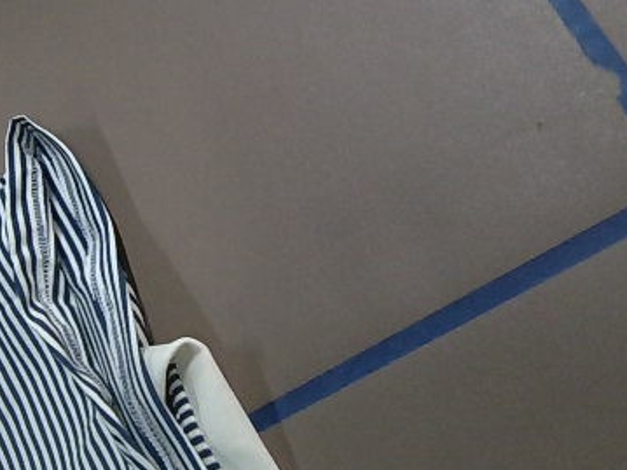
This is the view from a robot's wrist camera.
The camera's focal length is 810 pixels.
**Checking: how far is the surface at (x=432, y=317) from my camera right now (inches)? Just the number.**
13.0

**What's the distance to the surface at (x=245, y=219) from the camera position (inches)? Just the number.**
15.0

**How much distance separates the camera from the surface at (x=39, y=329) (inches)? Just the number.**
14.7

**distance camera the surface at (x=348, y=28)
Answer in inches. Just the number.**
15.1

**Check whether the distance from the camera to the surface at (x=206, y=222) exceeds 30 inches. Reply YES or NO.**
NO

**What depth does the camera see the surface at (x=385, y=221) at (inches)? Just the number.**
13.8

